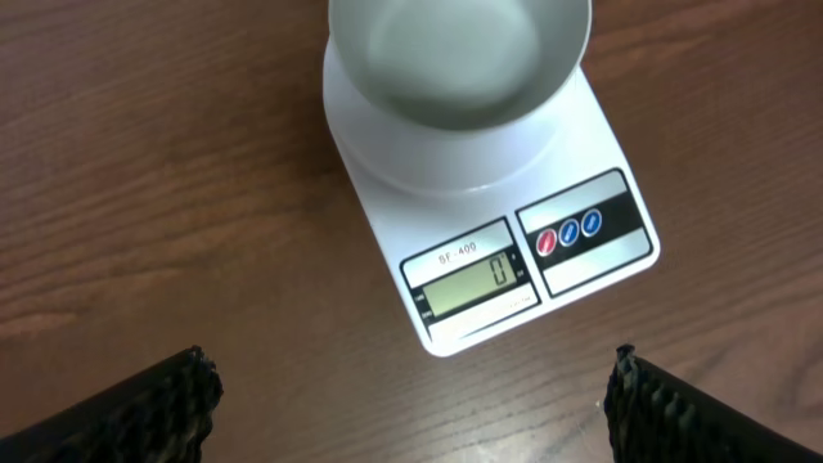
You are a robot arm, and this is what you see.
Q: lateral offset of the scale located at (x=516, y=257) from the end effector's fingertips. (Unit: cm) Roughly is fine. Digits only. Positive means right.
6
How far ahead of the fingertips is the scale located at (x=516, y=257), measured along the gripper's pointing direction (cm)? Roughly is fine. Digits only.
14
